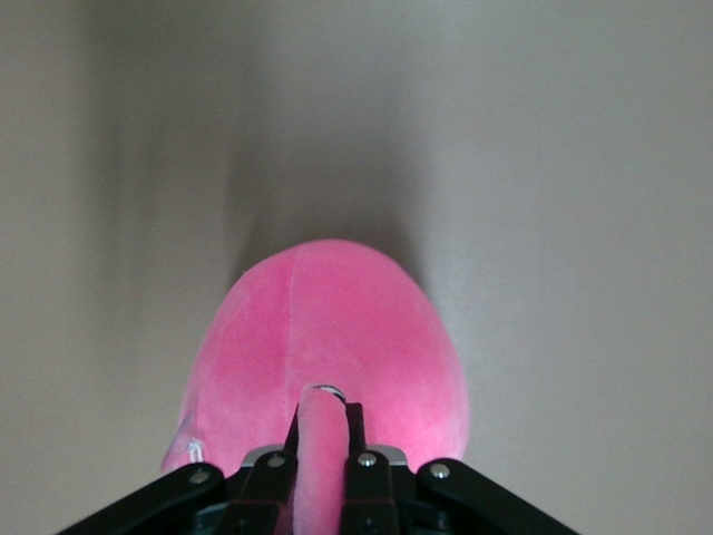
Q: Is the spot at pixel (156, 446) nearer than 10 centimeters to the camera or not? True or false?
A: false
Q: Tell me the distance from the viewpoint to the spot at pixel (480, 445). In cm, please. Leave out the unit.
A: 30.9
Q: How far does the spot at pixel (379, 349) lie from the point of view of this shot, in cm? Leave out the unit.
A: 20.2
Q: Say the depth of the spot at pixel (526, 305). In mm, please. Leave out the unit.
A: 303
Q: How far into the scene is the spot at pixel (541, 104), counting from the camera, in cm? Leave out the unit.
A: 29.6
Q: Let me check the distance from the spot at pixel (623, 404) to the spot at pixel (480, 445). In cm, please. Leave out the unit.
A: 10.4
